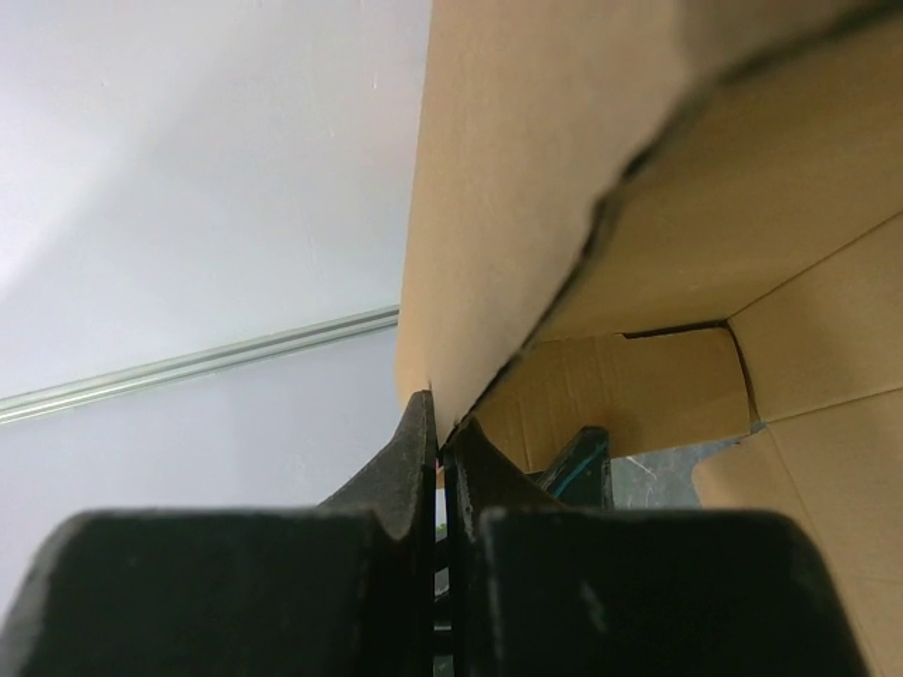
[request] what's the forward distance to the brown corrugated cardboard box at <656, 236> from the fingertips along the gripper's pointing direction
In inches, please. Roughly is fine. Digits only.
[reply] 3
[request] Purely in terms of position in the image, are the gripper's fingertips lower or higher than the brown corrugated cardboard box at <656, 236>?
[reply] lower
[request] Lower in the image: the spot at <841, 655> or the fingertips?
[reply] the spot at <841, 655>
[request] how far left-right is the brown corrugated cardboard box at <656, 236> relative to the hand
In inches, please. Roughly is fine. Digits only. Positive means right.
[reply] 3
